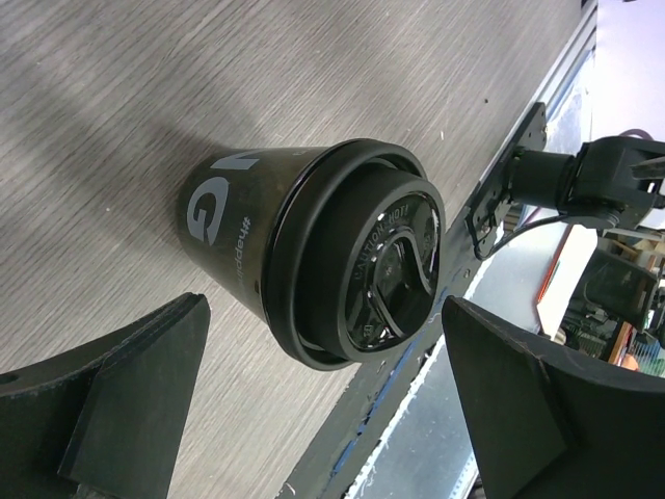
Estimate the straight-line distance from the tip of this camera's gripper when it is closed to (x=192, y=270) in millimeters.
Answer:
97

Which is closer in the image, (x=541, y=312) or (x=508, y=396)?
(x=508, y=396)

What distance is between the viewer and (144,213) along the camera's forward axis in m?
0.189

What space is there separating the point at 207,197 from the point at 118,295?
0.225ft

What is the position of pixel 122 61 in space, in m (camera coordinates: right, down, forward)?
(-0.087, -0.078, 0.166)

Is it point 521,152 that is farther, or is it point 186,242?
point 521,152

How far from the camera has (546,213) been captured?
0.542 metres

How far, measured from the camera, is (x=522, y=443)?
0.089 metres

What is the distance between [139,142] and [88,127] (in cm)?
2.1

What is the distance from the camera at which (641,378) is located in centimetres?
7.2

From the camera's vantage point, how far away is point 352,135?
27.8cm

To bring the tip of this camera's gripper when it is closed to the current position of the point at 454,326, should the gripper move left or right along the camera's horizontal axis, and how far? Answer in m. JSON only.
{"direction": "right", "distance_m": 0.044}

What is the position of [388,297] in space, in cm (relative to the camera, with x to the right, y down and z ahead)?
(2.1, 1.8, 15.8)

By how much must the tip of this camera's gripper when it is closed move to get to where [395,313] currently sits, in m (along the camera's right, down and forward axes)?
(0.028, 0.006, 0.013)

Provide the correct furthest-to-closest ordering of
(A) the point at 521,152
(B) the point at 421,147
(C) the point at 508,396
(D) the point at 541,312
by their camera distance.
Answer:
(D) the point at 541,312, (A) the point at 521,152, (B) the point at 421,147, (C) the point at 508,396

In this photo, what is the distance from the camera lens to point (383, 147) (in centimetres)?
14.1

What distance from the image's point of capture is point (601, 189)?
1.270 ft

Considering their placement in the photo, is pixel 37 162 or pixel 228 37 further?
pixel 228 37

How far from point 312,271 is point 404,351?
321mm

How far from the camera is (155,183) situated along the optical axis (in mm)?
189

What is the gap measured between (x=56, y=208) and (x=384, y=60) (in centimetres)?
22.1

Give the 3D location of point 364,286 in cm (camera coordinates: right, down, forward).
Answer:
(1.0, 1.1, 13.6)

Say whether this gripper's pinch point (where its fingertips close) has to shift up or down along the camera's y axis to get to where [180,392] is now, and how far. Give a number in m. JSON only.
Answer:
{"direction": "down", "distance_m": 0.023}

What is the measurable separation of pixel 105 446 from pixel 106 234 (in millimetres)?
122

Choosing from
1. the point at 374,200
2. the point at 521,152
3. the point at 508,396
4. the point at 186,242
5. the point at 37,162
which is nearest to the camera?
the point at 508,396

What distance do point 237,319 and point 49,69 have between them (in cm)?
15.3

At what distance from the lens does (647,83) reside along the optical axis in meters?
0.610
